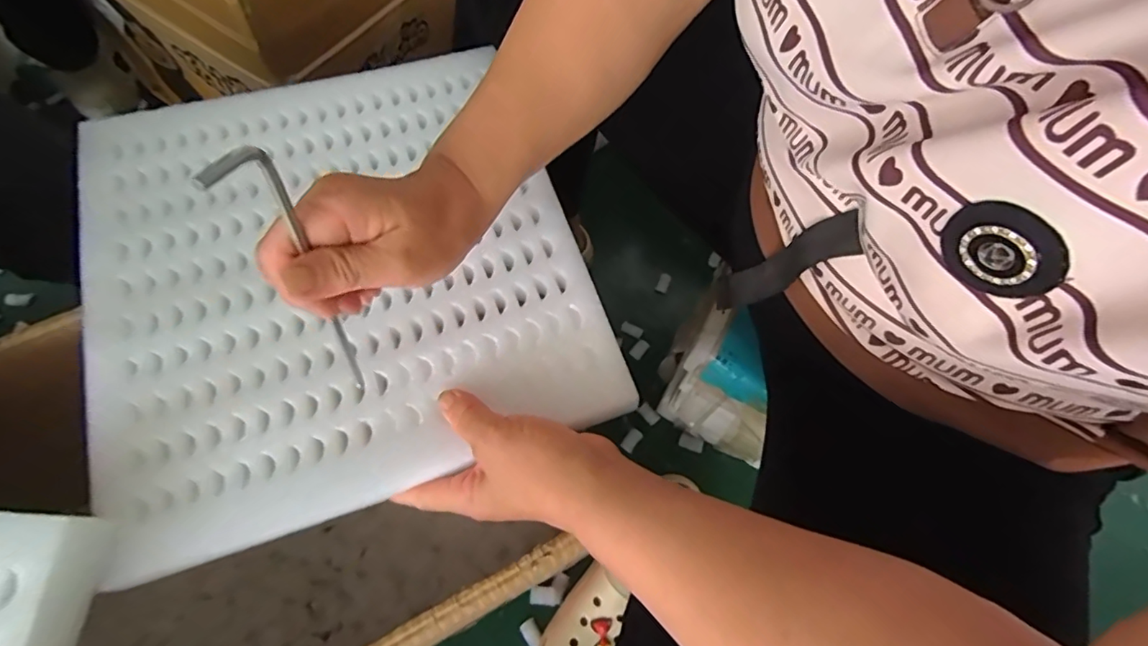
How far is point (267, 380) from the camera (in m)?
0.367
